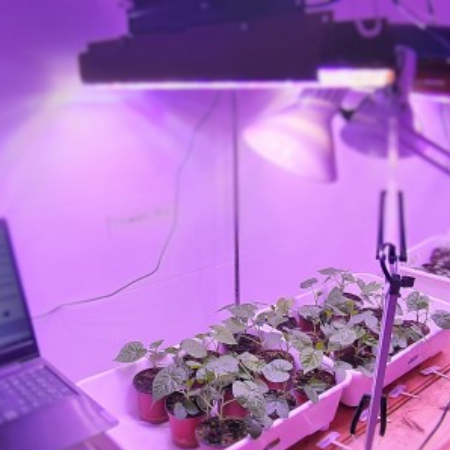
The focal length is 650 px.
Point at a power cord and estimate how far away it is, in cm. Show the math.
Location: (169, 231)
Opposite edges: (36, 319), (221, 92)
Span in pixels = √((221 − 36)² + (319 − 92)²) = 293 px
Physical span ≈ 72.6 cm
Distance from the camera = focal length × physical span ÷ span in pixels = 650 × 72.6 ÷ 293 = 161.1 cm
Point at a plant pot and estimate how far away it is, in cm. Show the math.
Location: (181, 425)
Opposite edges: (171, 394), (192, 447)
Span in pixels = √((192 − 171)² + (447 − 394)²) = 57 px
Physical span ≈ 10.7 cm
Distance from the camera = focal length × physical span ÷ span in pixels = 650 × 10.7 ÷ 57 = 122.0 cm
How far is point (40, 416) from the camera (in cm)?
113.3
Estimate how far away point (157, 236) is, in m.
1.614
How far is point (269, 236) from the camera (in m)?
1.824
